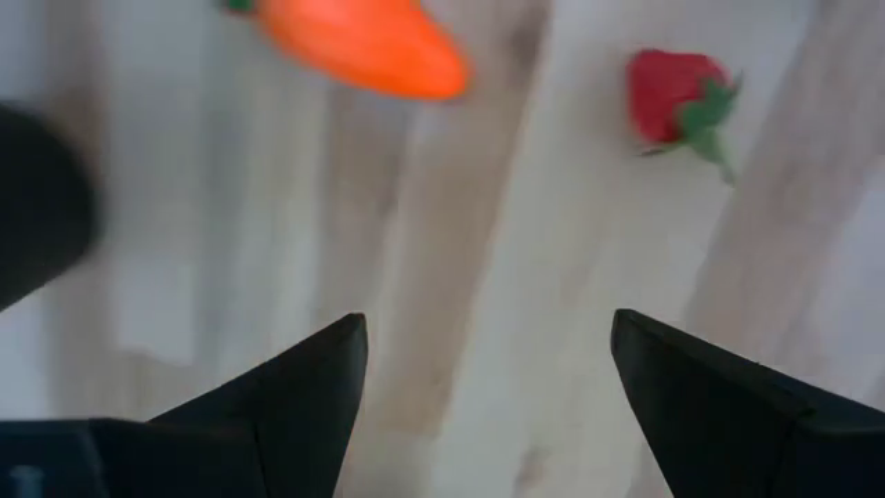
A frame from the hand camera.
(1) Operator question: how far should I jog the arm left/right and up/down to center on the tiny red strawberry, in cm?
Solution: The offset is 6.5cm right and 5.7cm up.
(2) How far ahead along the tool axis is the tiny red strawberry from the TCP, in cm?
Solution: Estimated 5.6cm.
